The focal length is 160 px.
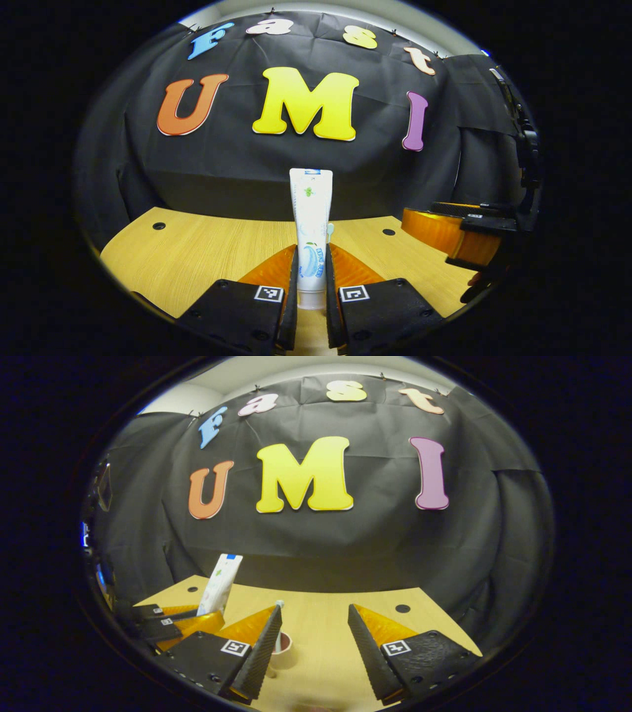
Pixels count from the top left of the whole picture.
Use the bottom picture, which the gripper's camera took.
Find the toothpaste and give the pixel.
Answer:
(220,590)

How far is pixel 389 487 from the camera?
43.8 cm

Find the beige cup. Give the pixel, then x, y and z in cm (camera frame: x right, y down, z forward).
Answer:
(284, 654), at (-5.9, 23.2, 20.2)

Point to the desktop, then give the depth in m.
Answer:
(321,652), 0.279 m

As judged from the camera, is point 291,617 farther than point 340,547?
No

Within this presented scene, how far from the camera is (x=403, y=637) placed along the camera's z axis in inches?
2.79

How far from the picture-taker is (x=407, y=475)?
41.1cm

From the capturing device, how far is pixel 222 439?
1.724 feet

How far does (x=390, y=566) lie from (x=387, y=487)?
0.308 meters

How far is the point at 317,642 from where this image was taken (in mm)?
318

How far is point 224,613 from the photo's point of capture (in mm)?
398

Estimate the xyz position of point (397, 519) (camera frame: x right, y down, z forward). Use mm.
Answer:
(255, -68, 457)

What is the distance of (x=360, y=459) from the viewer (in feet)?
1.459

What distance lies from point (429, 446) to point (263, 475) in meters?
0.615

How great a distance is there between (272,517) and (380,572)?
17.76 inches

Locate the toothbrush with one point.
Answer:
(280, 603)

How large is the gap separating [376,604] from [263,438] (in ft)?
2.776

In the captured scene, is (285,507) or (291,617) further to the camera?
(285,507)

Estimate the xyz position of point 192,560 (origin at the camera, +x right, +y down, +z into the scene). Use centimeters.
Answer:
(-65.4, 13.1, 62.7)

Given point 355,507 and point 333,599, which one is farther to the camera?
point 333,599

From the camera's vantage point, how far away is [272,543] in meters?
0.553
